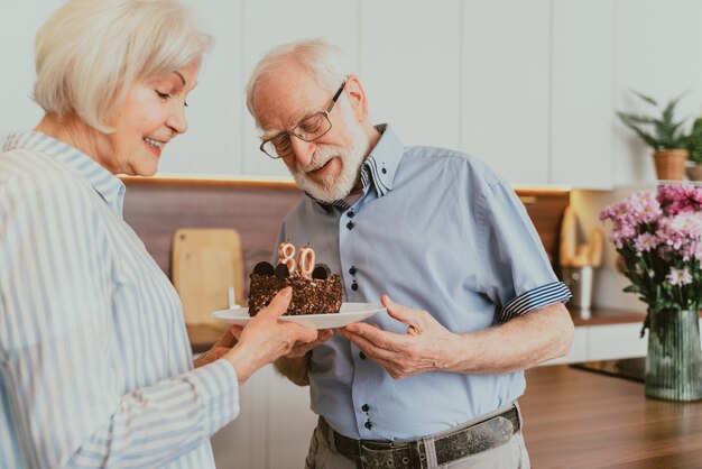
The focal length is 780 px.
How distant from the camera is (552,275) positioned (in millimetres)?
1356

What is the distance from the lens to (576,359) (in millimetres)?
3225

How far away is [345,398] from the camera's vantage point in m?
1.36

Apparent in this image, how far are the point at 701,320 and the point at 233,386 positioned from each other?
3.22 meters

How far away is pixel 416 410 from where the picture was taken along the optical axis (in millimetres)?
1300

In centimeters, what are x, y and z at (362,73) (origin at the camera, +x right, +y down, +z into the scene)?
(4, -61, 293)

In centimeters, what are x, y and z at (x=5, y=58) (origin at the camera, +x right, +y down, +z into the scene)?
(-106, -54, 238)

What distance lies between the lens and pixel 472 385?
51.6 inches

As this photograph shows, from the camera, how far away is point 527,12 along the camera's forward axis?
3295 millimetres

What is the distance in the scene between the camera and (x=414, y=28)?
3033mm

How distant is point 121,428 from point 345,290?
0.66m

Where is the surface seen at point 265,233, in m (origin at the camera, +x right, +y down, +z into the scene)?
(-0.34, 0.00, 3.12)

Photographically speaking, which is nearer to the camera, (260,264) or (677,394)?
(260,264)

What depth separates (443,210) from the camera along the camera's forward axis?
1392mm

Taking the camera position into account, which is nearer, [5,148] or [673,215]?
[5,148]

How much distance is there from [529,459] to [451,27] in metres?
2.07

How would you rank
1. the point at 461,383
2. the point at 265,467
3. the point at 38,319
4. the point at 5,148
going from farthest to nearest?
1. the point at 265,467
2. the point at 461,383
3. the point at 5,148
4. the point at 38,319

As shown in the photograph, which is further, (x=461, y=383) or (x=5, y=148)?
(x=461, y=383)

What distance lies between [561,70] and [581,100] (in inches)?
6.8

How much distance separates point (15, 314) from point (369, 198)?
78 cm

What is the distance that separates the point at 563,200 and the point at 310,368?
102 inches

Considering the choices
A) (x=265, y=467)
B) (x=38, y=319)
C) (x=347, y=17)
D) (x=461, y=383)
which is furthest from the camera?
(x=347, y=17)

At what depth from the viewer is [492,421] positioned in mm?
1319
